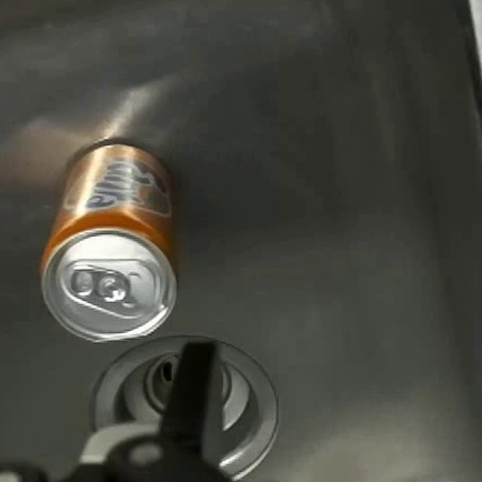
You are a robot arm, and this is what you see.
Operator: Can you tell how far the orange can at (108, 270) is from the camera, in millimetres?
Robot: 332
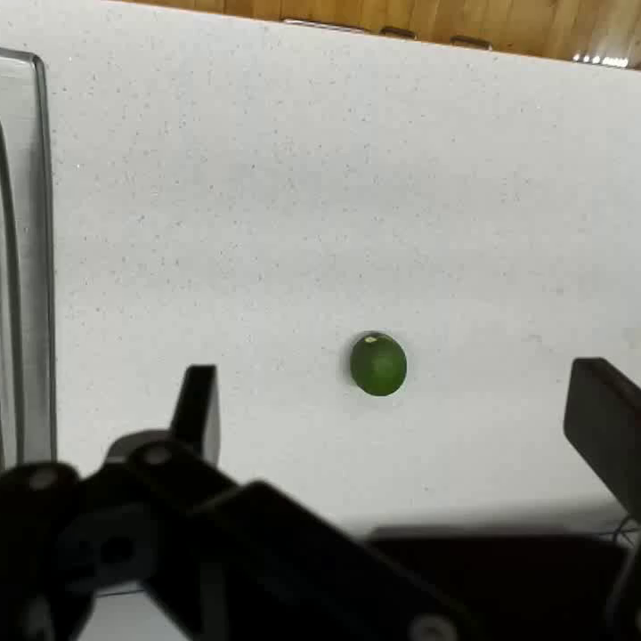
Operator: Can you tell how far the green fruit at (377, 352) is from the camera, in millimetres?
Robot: 646
